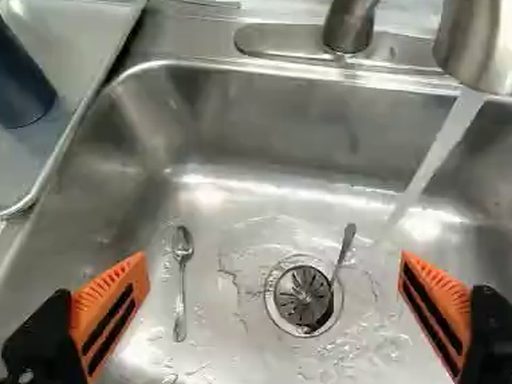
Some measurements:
<question>The drain @ [302, 300]: how wide? Use a full sentence.</question>
<answer>The estimated width of the drain @ [302, 300] is 10.8 cm.</answer>
<question>how far is the drain @ [302, 300] from the faucet @ [501, 42] in real life
Use a full sentence.</question>
<answer>The Euclidean distance from the faucet @ [501, 42] to the drain @ [302, 300] measures 40.3 cm.</answer>
